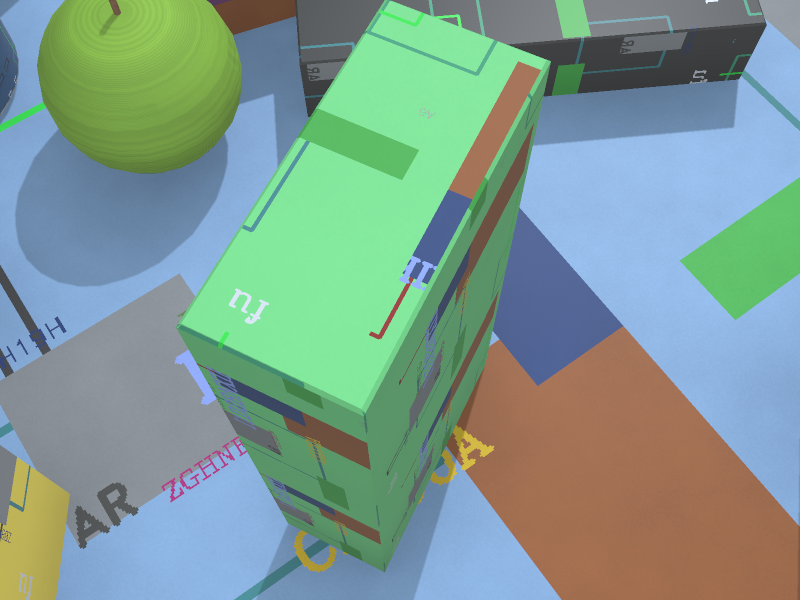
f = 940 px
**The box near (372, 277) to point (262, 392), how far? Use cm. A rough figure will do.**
Around 3 centimeters.

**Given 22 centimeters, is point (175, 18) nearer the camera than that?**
No.

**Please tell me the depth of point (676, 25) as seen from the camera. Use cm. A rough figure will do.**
Around 38 centimeters.

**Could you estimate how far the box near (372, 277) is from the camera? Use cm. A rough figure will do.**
Around 17 centimeters.

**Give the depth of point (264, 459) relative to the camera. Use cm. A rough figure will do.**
Around 24 centimeters.

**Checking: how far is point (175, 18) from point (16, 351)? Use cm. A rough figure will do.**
Around 14 centimeters.

